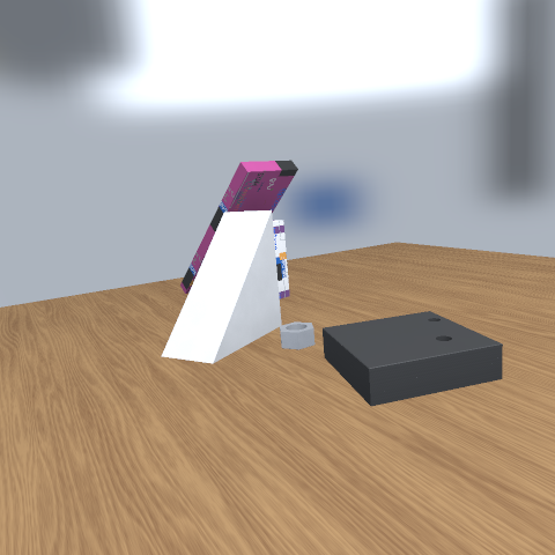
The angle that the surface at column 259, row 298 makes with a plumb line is 0°.
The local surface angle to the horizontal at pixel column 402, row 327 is 0°.
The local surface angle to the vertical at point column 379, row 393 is 0°.
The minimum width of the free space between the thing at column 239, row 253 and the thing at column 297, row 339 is 30 mm.
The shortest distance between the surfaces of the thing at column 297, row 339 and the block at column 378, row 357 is 34 mm.
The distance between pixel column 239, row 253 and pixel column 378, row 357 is 214 mm.
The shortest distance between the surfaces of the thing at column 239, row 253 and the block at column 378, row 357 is 91 mm.
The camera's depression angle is 11°.
